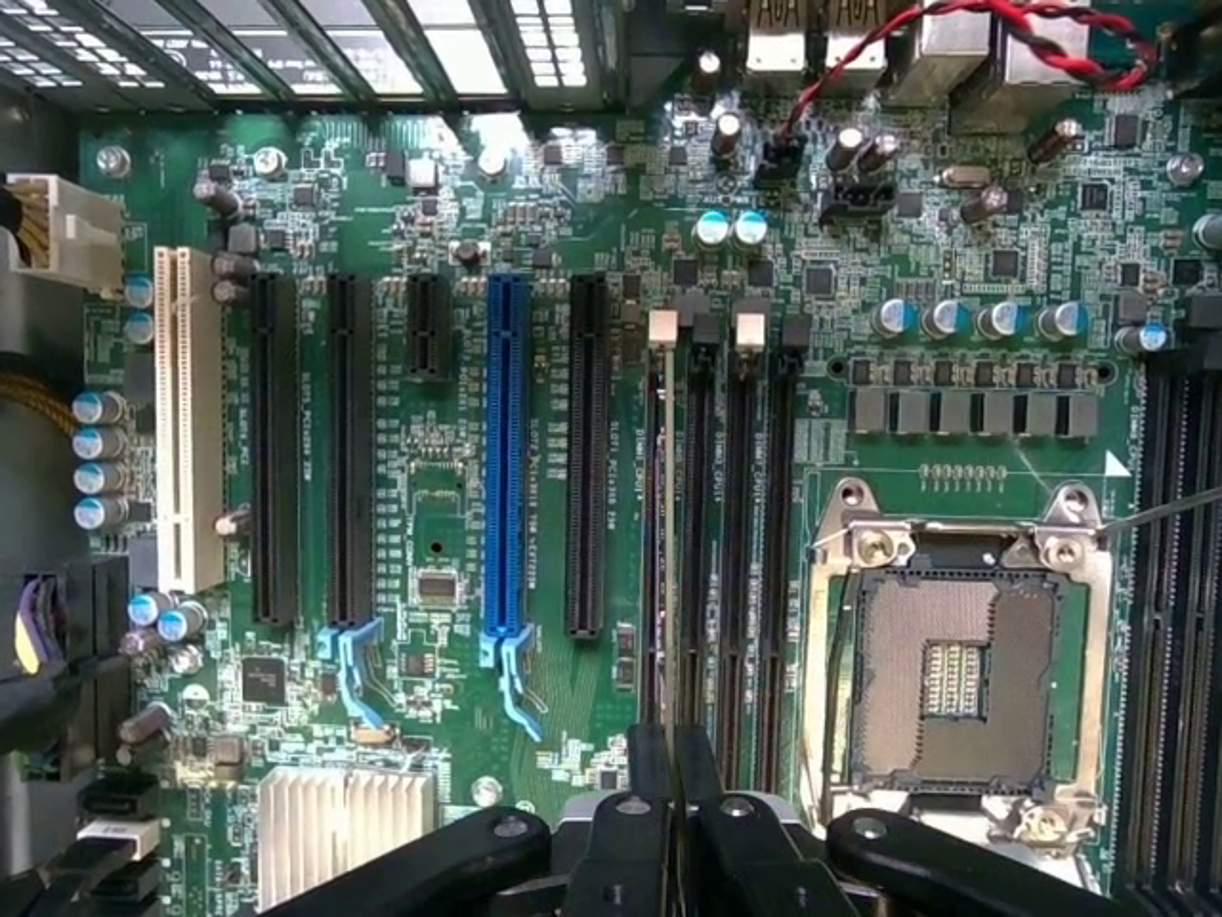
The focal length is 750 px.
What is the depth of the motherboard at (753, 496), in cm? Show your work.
Real span ≈ 27.0 cm
Edges: (79, 517), (1134, 485)
Apparent span = √((1134 − 79)² + (517 − 485)²) = 1055 px
Depth = focal length × real span ÷ apparent span = 750 × 27.0 ÷ 1055 = 19.2 cm
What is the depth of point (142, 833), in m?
0.20
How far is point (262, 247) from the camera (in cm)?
19.5
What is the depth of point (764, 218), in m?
0.19
